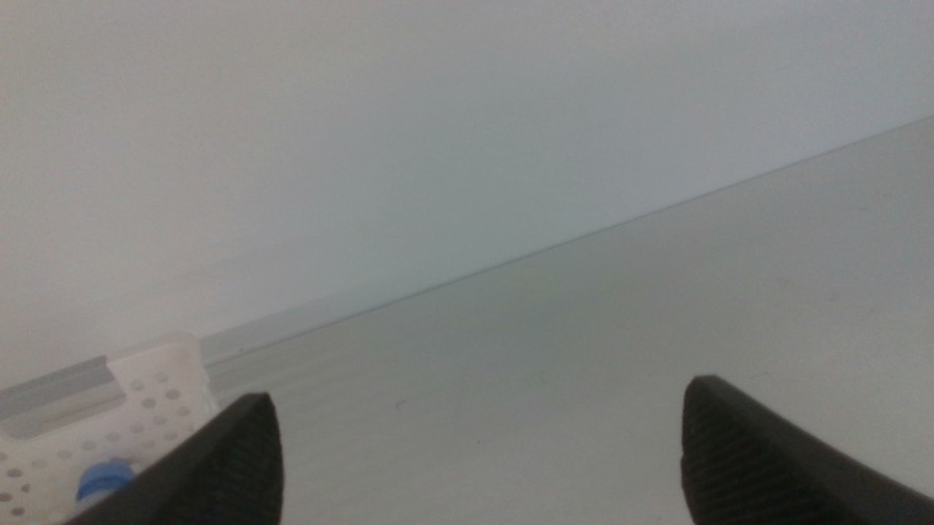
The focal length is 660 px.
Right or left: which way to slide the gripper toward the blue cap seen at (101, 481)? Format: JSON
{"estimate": "left"}

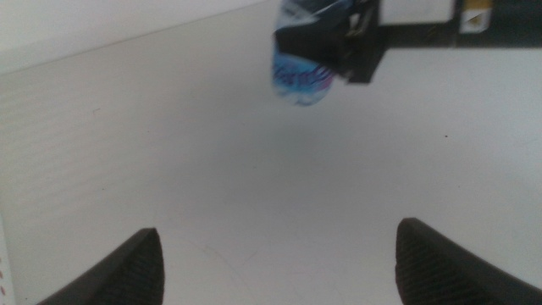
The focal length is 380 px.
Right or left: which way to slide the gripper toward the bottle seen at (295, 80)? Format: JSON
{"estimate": "right"}

